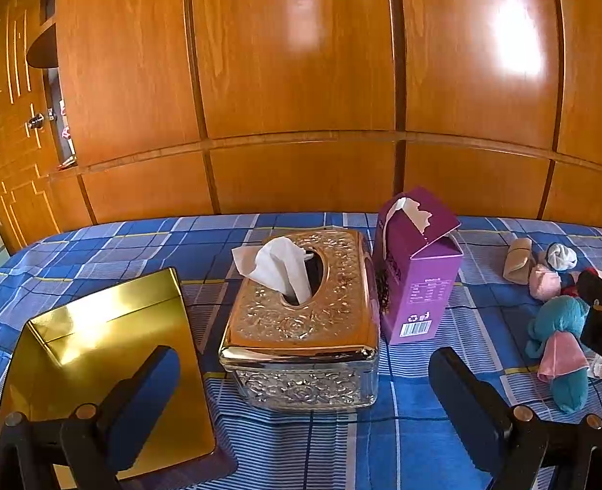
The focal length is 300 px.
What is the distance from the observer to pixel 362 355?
0.618ft

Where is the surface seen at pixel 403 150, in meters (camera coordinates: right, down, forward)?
(0.196, -0.184, 0.532)

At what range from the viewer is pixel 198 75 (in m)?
0.487

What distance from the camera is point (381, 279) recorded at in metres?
0.316

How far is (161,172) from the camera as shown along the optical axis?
0.600 m

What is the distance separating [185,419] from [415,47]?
645mm

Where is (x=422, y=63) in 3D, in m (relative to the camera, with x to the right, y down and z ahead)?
(0.220, -0.334, 0.440)

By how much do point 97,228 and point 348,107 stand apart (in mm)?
666

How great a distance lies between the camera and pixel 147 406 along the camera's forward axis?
77 mm

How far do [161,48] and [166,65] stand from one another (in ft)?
0.142

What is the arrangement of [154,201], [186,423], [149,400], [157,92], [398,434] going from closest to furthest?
[149,400]
[398,434]
[186,423]
[157,92]
[154,201]

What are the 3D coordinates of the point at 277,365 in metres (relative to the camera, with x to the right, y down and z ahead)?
(-0.017, 0.084, 0.197)

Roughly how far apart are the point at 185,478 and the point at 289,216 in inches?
19.17

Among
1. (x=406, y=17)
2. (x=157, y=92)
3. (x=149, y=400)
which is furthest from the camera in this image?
(x=157, y=92)

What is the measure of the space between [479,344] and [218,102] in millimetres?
581

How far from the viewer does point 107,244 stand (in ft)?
1.858

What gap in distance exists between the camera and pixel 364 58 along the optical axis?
0.449 metres

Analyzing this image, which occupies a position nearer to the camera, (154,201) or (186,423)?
(186,423)

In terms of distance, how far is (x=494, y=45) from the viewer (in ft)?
1.278

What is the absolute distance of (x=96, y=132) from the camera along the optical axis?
54.9cm

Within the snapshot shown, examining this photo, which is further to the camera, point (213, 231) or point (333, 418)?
point (213, 231)

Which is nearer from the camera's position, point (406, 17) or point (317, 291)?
point (317, 291)

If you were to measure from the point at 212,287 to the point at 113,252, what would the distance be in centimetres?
29.1
